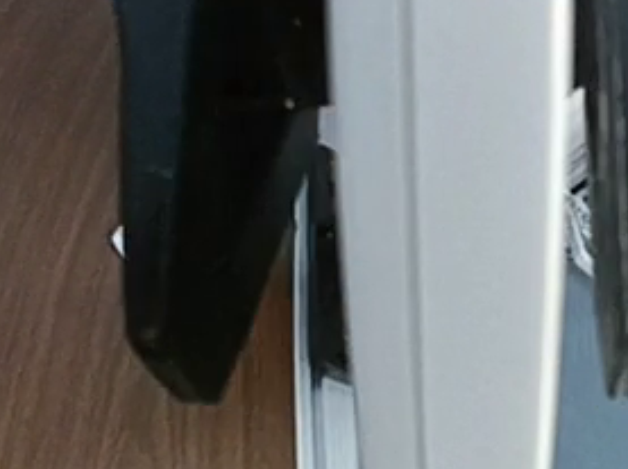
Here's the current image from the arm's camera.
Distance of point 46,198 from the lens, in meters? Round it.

0.39 m

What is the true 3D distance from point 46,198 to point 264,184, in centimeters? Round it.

31 cm

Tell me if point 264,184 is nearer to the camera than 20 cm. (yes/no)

yes

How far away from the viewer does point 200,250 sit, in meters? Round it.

0.10 m

